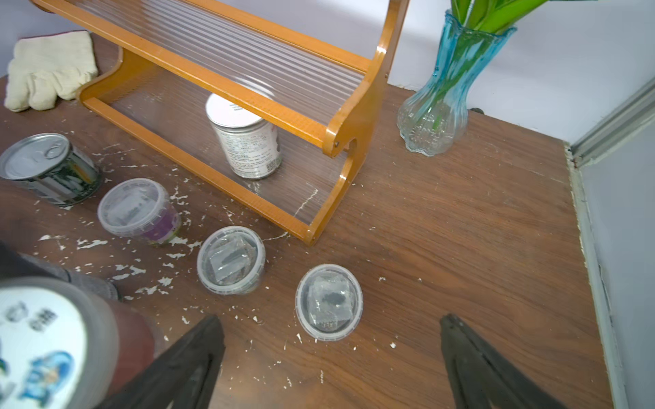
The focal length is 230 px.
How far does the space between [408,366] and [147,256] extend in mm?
354

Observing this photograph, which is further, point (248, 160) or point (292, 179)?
point (292, 179)

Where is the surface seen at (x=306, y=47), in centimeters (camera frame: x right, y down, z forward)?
(-3.0, -18.4, 29.8)

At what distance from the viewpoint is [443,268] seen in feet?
1.071

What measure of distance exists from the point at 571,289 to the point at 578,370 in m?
0.099

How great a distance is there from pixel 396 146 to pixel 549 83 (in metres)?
0.314

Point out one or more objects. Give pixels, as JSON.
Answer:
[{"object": "clear lidded cup", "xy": [329, 301]}, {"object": "tin can", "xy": [46, 170]}]

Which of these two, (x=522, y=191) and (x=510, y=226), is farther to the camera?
(x=522, y=191)

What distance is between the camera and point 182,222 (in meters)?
0.333

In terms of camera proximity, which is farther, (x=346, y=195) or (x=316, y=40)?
(x=346, y=195)

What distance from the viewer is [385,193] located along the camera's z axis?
0.382 meters

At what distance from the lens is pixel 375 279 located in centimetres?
31.2

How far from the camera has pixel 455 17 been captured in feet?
0.926

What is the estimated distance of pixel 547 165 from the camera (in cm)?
44.1

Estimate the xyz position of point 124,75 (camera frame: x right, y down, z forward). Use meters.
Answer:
(-0.400, -0.225, 0.445)

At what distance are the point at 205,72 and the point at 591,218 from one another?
61.8 cm

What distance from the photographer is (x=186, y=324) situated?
27.1 cm

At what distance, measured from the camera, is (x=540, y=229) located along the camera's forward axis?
369 mm
